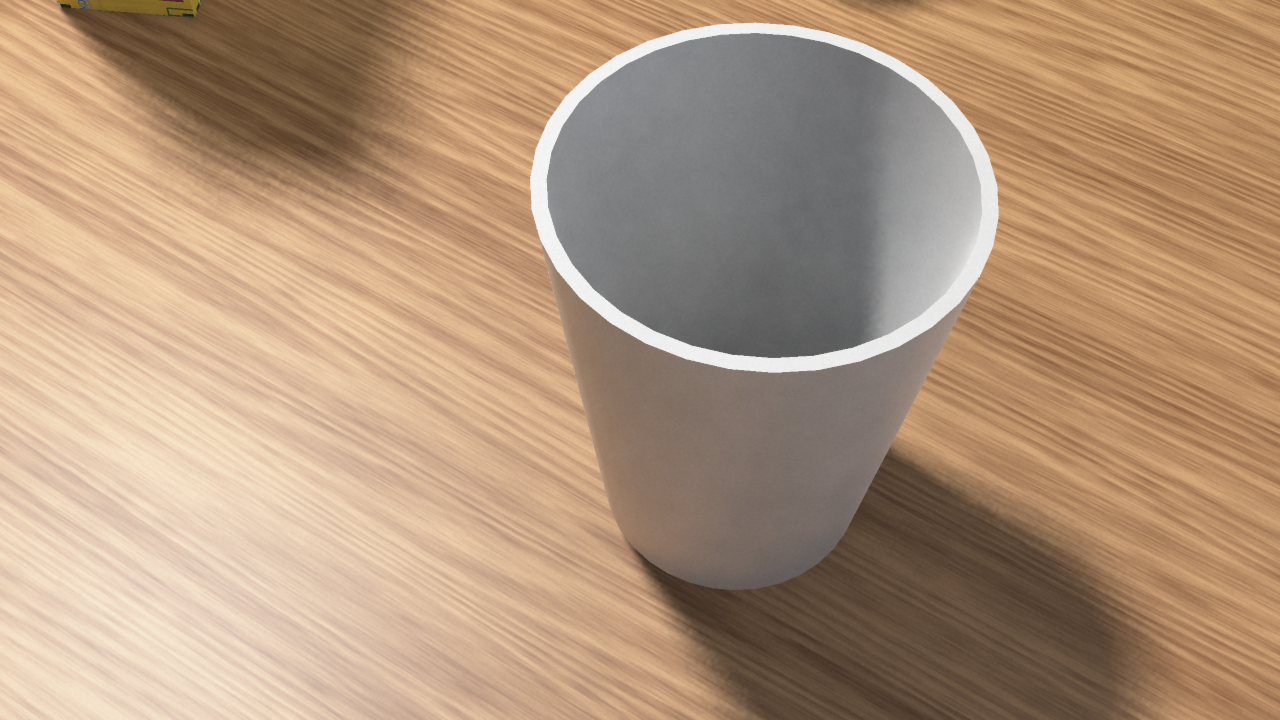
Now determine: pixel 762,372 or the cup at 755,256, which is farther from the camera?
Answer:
cup at 755,256
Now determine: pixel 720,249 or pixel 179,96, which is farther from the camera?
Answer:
pixel 179,96
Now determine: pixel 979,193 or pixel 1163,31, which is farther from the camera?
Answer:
pixel 1163,31
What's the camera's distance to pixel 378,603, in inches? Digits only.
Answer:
13.7
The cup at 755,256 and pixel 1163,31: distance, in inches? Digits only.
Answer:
7.3
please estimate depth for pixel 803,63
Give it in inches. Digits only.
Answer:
12.2
